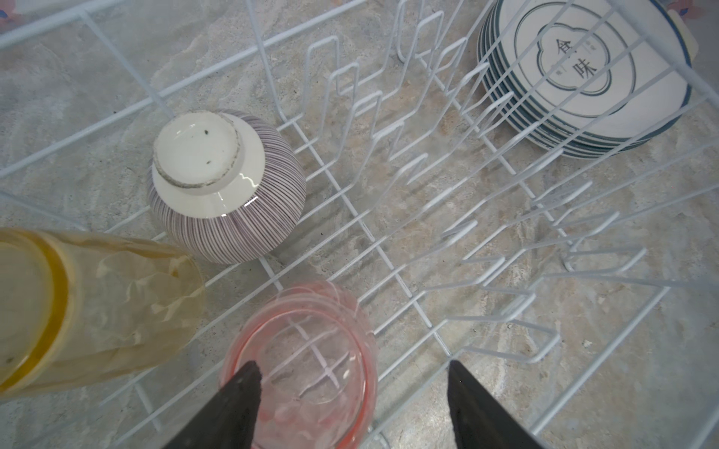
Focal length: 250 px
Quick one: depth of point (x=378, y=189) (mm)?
Looks like 244 mm.
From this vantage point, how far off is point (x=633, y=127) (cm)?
Depth: 23.1 cm.
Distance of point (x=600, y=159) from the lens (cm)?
Roughly 23.7 cm from the viewpoint.
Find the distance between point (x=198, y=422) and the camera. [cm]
That's 6.6 cm.
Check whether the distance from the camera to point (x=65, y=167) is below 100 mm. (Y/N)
N
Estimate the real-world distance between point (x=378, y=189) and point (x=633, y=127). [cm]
Best guess: 24.0 cm.
